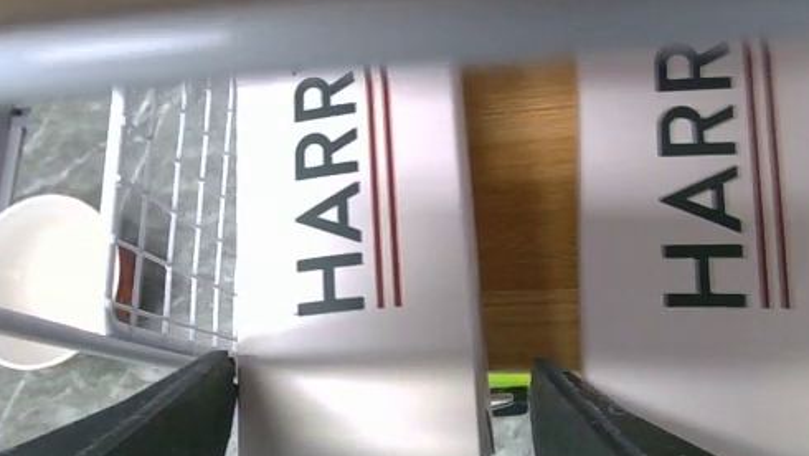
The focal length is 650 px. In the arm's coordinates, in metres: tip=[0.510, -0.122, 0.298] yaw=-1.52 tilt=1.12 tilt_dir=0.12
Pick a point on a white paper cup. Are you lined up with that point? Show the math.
White paper cup: pixel (37, 263)
Going straight down, the gripper lands at: (381, 370)
Offset right in the picture: about -0.298 m
Offset up in the picture: about 0.105 m
Picture right, in the arm's axes = (cos(yaw), sin(yaw)) = (cos(-1.52), sin(-1.52)) = (0.051, -0.999)
Picture up, in the arm's axes = (-sin(yaw), cos(yaw)) = (0.999, 0.051)
Move = offset right * picture right + offset up * picture up = -0.298 * (0.051, -0.999) + 0.105 * (0.999, 0.051) = (0.090, 0.303) m
New position = tip + move = (0.510, -0.122) + (0.090, 0.303) = (0.600, 0.181) m
Length of the move = sqrt(0.090^2 + 0.303^2) = 0.316 m
Lined up (within 0.02 m)? 0.316 >= 0.02, so no
